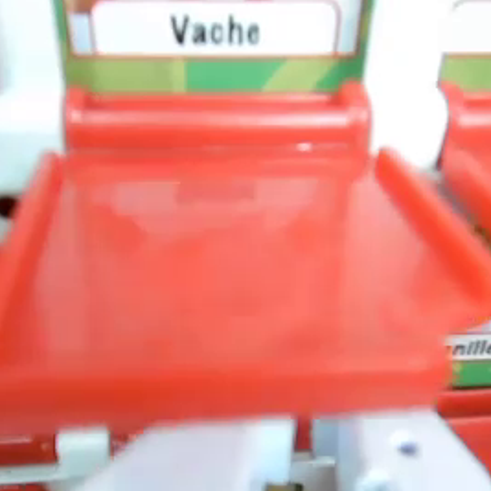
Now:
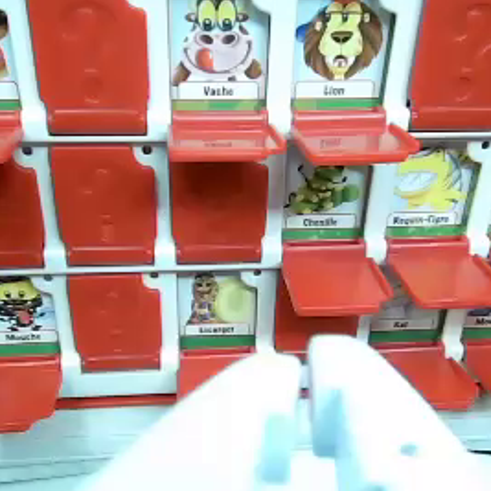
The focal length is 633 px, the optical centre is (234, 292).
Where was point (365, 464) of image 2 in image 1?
on the gripper
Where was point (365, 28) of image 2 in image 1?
out of view
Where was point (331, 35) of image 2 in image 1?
out of view
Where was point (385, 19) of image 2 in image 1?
out of view
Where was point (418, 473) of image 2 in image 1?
on the gripper
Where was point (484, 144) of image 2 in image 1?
out of view
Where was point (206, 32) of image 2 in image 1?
out of view
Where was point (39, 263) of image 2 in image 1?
out of view
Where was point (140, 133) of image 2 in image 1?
out of view
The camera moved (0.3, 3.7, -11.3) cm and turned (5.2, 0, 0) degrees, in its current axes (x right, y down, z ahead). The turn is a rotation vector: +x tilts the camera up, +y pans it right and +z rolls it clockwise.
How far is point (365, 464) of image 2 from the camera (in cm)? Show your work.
Same point in image 1: it moves with the camera, so can't triangulate
Depth ≈ 7.3 cm
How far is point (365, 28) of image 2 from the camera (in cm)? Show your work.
Same point in image 1: out of view, so can't triangulate
Depth ≈ 16.5 cm
